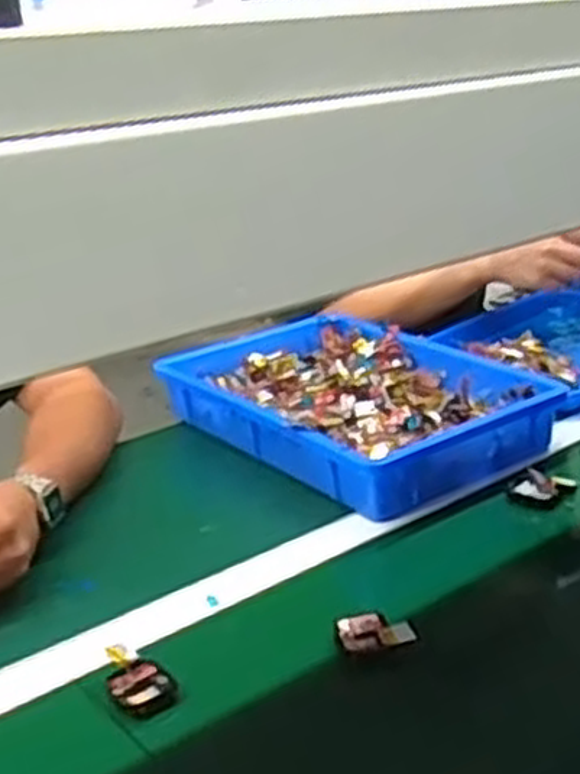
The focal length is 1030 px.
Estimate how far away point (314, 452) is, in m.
1.000
